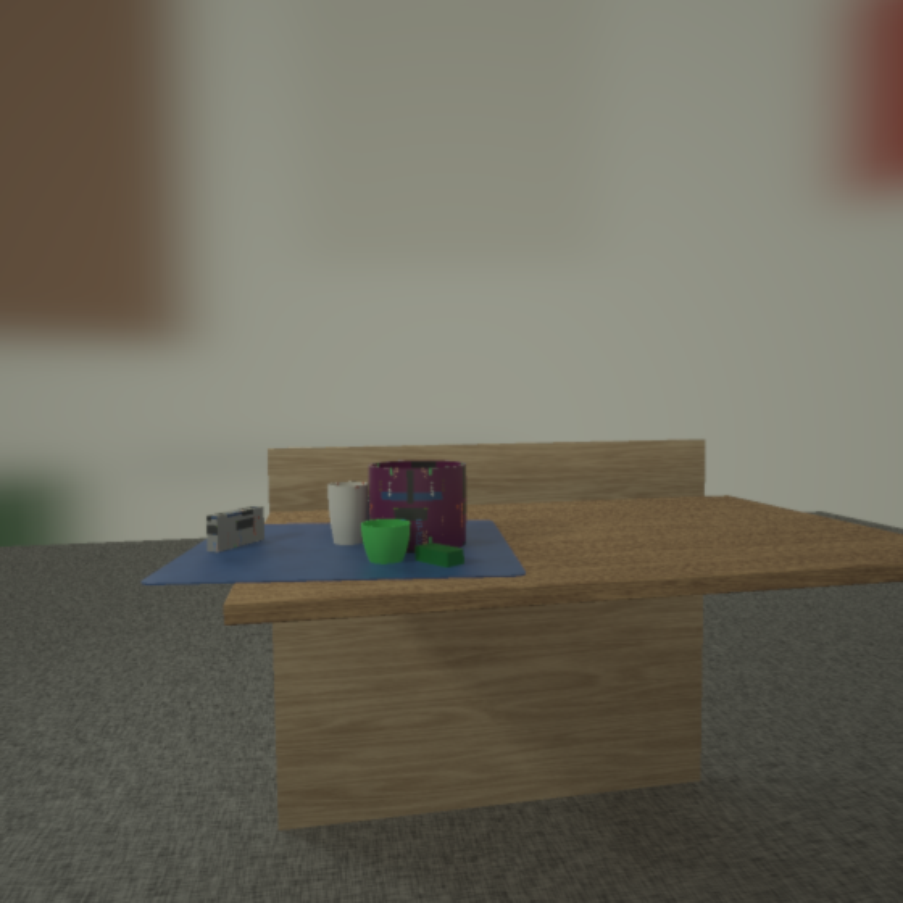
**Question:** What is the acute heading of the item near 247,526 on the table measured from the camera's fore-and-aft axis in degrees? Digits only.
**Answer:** 24

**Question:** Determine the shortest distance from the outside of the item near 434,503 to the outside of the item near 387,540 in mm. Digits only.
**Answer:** 16

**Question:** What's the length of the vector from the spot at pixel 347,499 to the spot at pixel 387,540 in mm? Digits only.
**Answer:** 166

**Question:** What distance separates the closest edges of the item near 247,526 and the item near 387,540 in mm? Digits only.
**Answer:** 238

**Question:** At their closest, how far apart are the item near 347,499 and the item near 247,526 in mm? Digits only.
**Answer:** 120

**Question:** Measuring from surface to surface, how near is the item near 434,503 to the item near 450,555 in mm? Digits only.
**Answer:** 30

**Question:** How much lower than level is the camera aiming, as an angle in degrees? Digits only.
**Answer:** 4

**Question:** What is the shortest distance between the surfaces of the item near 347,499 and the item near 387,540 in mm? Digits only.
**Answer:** 91

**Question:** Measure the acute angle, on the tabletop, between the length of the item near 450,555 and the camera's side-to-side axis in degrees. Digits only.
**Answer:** 45

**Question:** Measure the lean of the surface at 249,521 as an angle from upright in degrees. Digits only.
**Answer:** 0

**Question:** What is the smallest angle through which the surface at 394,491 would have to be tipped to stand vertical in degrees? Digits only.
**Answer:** 0

